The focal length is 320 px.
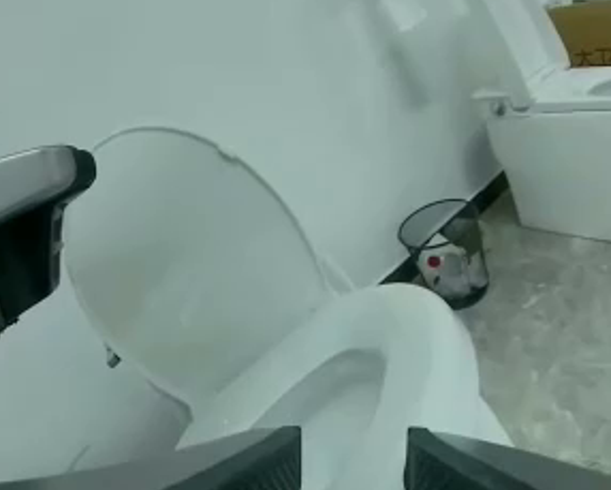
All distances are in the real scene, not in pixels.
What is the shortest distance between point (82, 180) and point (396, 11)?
0.845m

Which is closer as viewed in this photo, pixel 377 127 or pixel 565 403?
pixel 565 403

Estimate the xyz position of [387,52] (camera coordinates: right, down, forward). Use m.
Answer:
(0.232, -0.584, 0.881)

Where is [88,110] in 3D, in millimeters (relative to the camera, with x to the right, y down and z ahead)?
(-472, -293, 627)

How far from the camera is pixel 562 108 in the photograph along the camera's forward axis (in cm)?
64.0

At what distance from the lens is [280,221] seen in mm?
522

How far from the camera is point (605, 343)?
1.783 ft

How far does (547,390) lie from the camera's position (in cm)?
55.5

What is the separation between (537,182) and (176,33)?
3.490ft

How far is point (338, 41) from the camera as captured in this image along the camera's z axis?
81.6 centimetres

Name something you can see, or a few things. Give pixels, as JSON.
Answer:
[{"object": "bowl", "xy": [372, 366]}]

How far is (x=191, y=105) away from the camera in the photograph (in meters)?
0.715

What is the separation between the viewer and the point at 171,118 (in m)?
0.704

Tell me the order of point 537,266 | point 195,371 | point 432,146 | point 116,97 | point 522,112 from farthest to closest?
point 432,146
point 537,266
point 522,112
point 116,97
point 195,371

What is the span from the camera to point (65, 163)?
164 mm

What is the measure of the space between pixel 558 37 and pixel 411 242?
86.9cm

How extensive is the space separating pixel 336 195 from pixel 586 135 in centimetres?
69.7

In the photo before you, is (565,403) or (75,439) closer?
(565,403)
